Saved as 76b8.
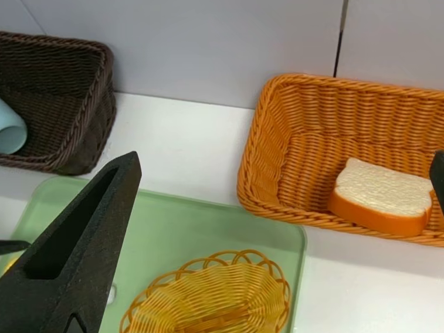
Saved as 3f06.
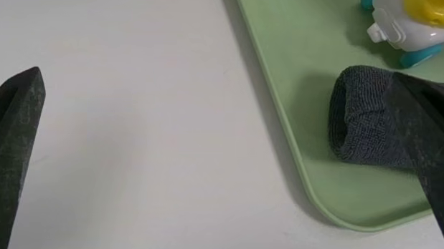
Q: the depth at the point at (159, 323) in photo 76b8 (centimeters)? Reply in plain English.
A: Measured from the camera, the point at (159, 323) in photo 76b8 is 41.9cm away.
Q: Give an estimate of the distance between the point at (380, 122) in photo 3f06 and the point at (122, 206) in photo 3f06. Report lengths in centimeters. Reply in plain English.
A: Going straight from the point at (380, 122) in photo 3f06 to the point at (122, 206) in photo 3f06 covers 15.1cm.
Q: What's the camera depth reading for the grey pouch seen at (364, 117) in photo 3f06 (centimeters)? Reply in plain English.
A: The range from the camera to the grey pouch seen at (364, 117) in photo 3f06 is 25.0cm.
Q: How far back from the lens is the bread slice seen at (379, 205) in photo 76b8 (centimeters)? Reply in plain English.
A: Relative to the camera, the bread slice seen at (379, 205) in photo 76b8 sits at a depth of 36.8cm.
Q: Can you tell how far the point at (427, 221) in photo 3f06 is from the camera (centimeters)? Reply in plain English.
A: Measured from the camera, the point at (427, 221) in photo 3f06 is 29.1cm away.
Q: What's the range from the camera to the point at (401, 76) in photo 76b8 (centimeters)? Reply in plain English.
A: The range from the camera to the point at (401, 76) in photo 76b8 is 44.6cm.
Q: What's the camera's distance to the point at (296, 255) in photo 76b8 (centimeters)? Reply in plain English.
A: Seen from the camera, the point at (296, 255) in photo 76b8 lies at a depth of 45.7cm.
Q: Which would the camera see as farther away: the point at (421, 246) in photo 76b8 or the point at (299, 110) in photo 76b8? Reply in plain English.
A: From the camera's viewpoint, the farther of the point at (421, 246) in photo 76b8 and the point at (299, 110) in photo 76b8 is the point at (299, 110) in photo 76b8.
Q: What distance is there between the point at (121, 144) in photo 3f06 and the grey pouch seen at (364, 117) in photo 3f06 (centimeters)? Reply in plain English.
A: The distance from the point at (121, 144) in photo 3f06 to the grey pouch seen at (364, 117) in photo 3f06 is 14.1cm.
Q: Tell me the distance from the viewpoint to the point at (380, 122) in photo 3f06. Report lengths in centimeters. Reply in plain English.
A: The z-distance from the camera to the point at (380, 122) in photo 3f06 is 24.9cm.
